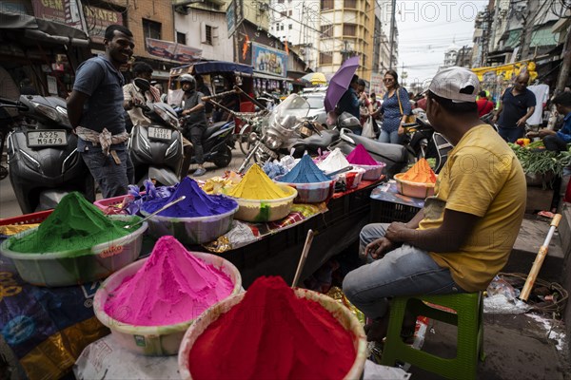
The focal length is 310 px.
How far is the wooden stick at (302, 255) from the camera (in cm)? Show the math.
Edges: (312, 229), (294, 288)
Actual size ≈ 21.4 cm
Size in the image = √((312 - 294)² + (288 - 229)²) = 62 px
Depth = focal length × actual size / size in the image = 310 × 21.4 / 62 = 107.0 cm
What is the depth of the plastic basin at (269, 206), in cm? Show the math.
Edges: (234, 216), (296, 195)
Actual size ≈ 36.4 cm
Size in the image = √((296 - 234)² + (216 - 195)²) = 65 px
Depth = focal length × actual size / size in the image = 310 × 36.4 / 65 = 173.6 cm
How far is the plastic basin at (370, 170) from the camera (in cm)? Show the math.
Edges: (353, 167), (385, 165)
Actual size ≈ 29.1 cm
Size in the image = √((385 - 353)² + (167 - 165)²) = 32 px
Depth = focal length × actual size / size in the image = 310 × 29.1 / 32 = 281.9 cm
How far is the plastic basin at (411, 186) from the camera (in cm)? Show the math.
Edges: (394, 178), (434, 189)
Actual size ≈ 32.6 cm
Size in the image = √((434 - 394)² + (189 - 178)²) = 41 px
Depth = focal length × actual size / size in the image = 310 × 32.6 / 41 = 246.5 cm
